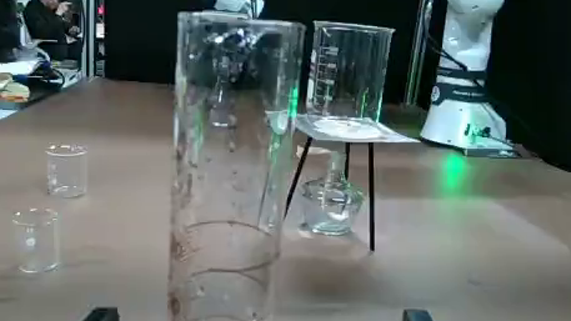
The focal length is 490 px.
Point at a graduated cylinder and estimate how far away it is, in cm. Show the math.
Position in the image: (233, 229)
Edges: (170, 230), (281, 234)
Span in the image = √((281 - 170)² + (234 - 230)²) = 111 px
Real span ≈ 3.0 cm
Distance from the camera = focal length × real span / span in the image = 490 × 3.0 / 111 = 13.2 cm
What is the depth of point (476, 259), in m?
0.56
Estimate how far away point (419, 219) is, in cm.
66.9
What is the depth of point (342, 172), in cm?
59.9
